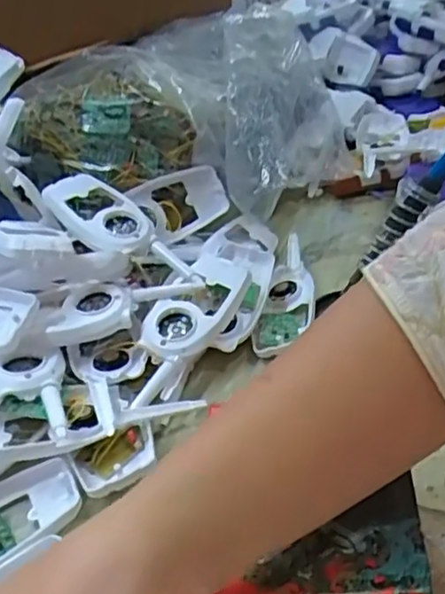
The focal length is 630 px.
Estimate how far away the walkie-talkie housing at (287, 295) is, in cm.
56.9
